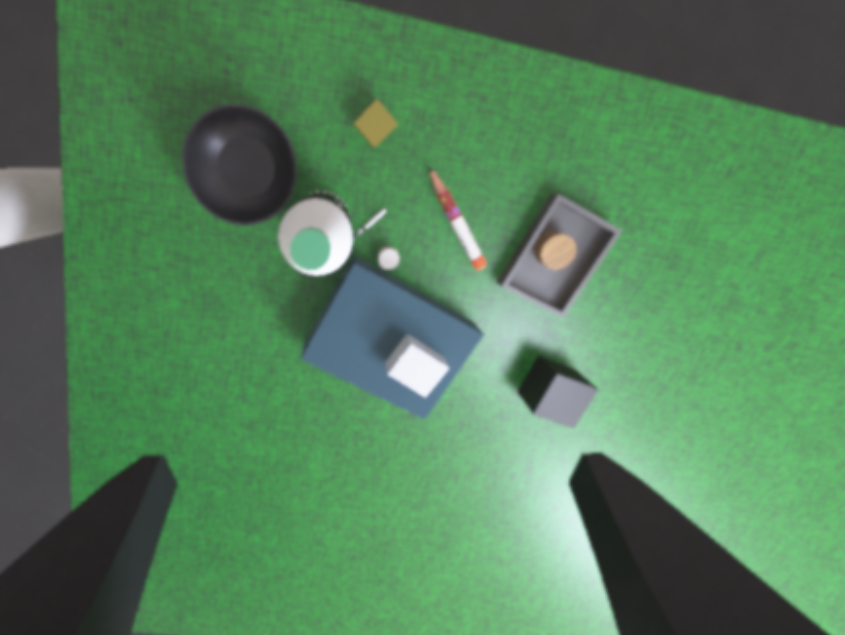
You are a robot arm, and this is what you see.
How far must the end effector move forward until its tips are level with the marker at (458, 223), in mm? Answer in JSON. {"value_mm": 394}
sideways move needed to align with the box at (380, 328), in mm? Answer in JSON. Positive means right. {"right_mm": 16}
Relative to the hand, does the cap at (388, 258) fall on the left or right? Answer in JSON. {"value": "right"}
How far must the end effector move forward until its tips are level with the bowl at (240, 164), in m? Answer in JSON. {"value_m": 0.414}
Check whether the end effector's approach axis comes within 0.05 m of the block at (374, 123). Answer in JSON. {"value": true}
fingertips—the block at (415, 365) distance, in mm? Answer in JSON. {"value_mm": 377}
